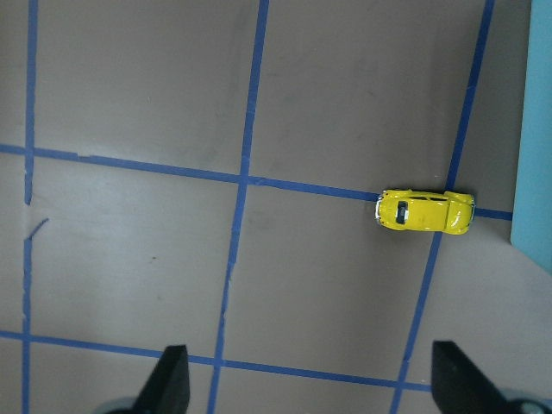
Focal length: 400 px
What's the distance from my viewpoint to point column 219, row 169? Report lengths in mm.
461 millimetres
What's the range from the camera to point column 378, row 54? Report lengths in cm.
43.2 centimetres
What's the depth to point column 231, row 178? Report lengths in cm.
46.3 centimetres
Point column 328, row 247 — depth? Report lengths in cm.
48.2 centimetres
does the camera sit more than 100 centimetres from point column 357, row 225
nope
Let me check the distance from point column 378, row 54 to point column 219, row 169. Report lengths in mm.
215 millimetres
